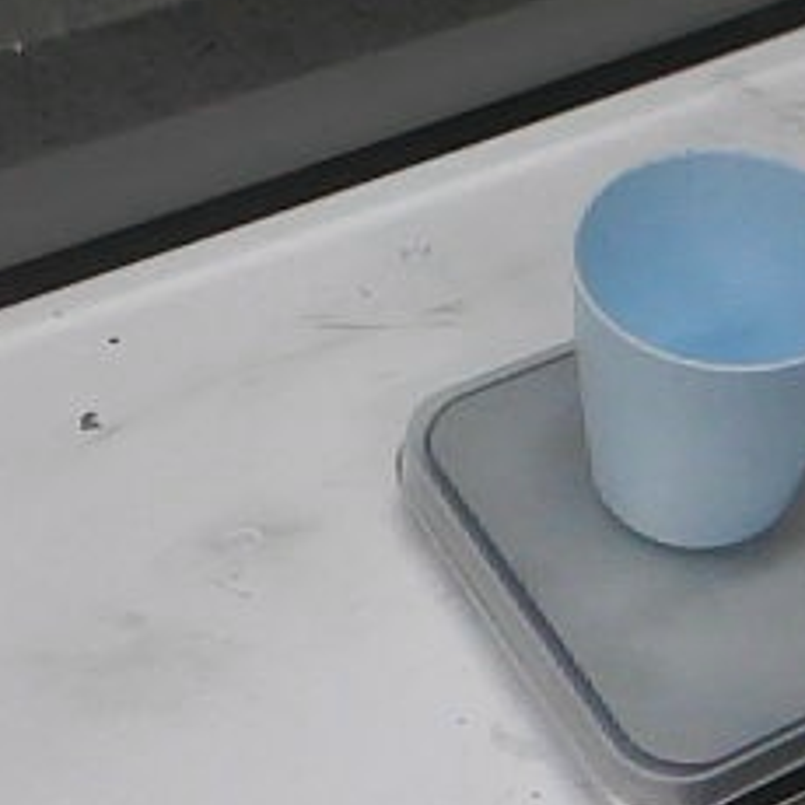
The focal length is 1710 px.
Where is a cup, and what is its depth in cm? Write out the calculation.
Location: (722, 267)
Edge pixels: (728, 152), (728, 544)
Size in pixels = 544 - 152 = 392 px
Real size: about 9.9 cm
Distance = focal length * real size / size in pixels = 1710 * 9.9 / 392 = 43.2 cm
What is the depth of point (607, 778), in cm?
43.3
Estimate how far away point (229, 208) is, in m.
0.60
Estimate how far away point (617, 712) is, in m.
0.43
